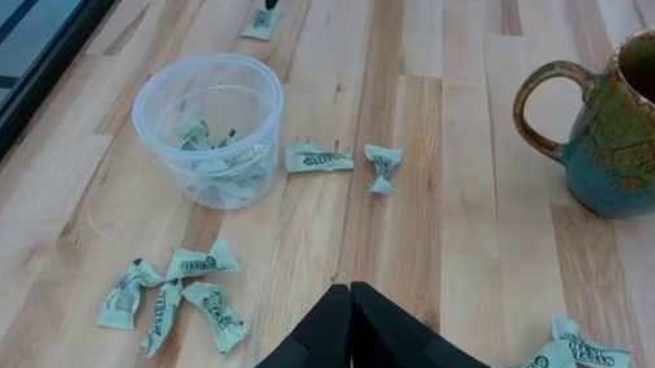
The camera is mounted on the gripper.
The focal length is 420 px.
**Question:** how much left or right till im lined up with the glazed mug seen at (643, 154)
**Answer:** 0.19 m to the right

**Question:** Does the TCP fall short of the glazed mug after 0.4 m along its heading? (yes/no)
**Answer:** no

